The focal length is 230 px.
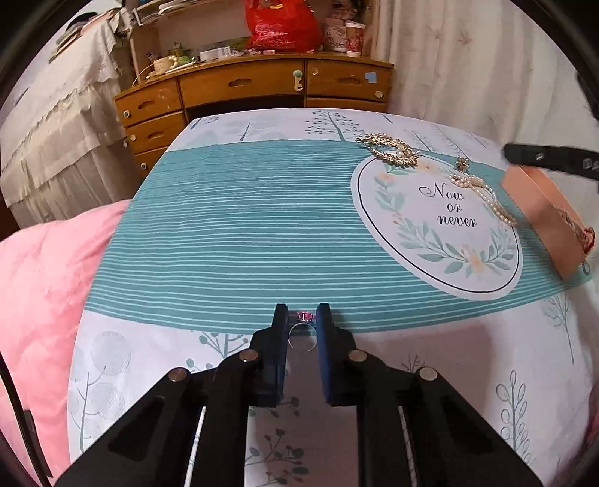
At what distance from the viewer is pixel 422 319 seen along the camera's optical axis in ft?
0.420

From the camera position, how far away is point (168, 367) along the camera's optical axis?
0.361ft

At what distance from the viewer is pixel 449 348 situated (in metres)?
0.115

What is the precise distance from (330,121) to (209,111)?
77.8 cm

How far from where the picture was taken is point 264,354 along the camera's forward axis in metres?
0.079

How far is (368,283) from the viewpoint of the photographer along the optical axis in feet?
0.474

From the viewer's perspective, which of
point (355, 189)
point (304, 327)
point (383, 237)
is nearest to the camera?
point (304, 327)

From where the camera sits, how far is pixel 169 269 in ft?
0.498

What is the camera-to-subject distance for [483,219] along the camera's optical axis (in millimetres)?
184

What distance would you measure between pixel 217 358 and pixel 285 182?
0.159m

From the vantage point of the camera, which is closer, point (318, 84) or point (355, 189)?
point (355, 189)

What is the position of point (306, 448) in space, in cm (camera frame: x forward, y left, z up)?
(8.7, -0.4, -9.9)

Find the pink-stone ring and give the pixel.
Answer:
(301,325)

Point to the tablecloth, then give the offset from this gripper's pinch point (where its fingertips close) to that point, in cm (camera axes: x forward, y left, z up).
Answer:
(231, 232), offset (4.0, 5.0, 5.1)

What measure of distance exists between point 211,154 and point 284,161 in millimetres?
94

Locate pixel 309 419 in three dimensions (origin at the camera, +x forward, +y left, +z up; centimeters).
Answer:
(9.7, -0.6, -8.5)

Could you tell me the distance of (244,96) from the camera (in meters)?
0.726

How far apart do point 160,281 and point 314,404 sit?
131 mm

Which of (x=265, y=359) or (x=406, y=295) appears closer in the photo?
(x=265, y=359)
